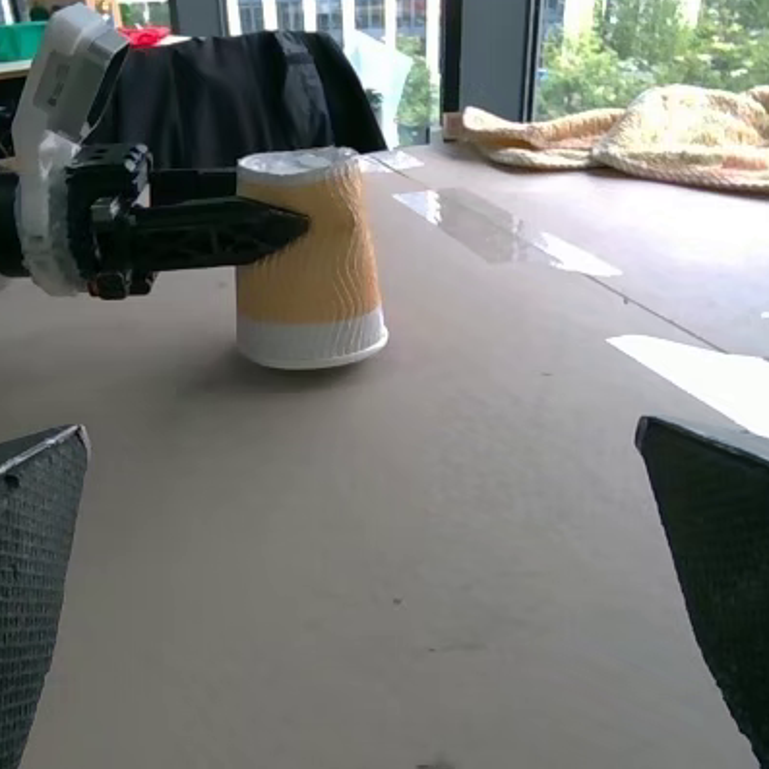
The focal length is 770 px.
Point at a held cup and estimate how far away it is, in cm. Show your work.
Position in the image: (305, 256)
Endpoints: (298, 150), (315, 368)
Size in the image = sqrt((315 - 298)**2 + (368 - 150)**2) = 219 px
True size ~ 10.3 cm
Distance = focal length * true size / size in the image = 770 * 10.3 / 219 = 36.2 cm
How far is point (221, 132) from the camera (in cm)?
101.0
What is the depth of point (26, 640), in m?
0.08
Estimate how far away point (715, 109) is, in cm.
64.5
